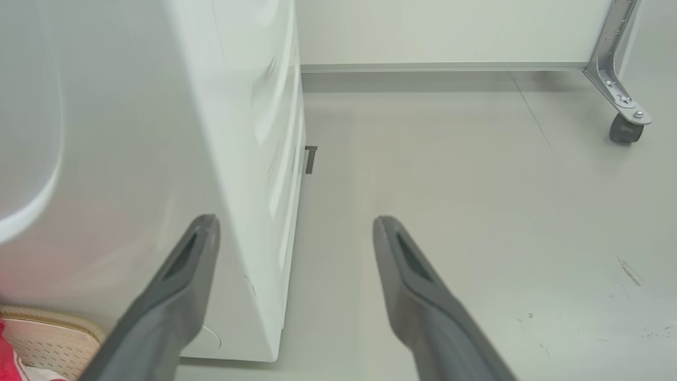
Q: The spot at pixel x=610, y=66 from the castered frame leg at x=622, y=119, distance (inches)? No need to be exact. Write numbers in words.
A: Five inches.
Q: in the picture how much farther away the castered frame leg at x=622, y=119 is than the spot at pixel x=238, y=193
(in inches) No need to be exact. Write numbers in words.
A: Nineteen inches.
Q: Is the separation between the spot at pixel x=643, y=50 and the camera under 85 inches? True or false?
A: True.
Q: Is it the spot at pixel x=610, y=66 or the spot at pixel x=3, y=20 that's closer to the camera?
A: The spot at pixel x=3, y=20.
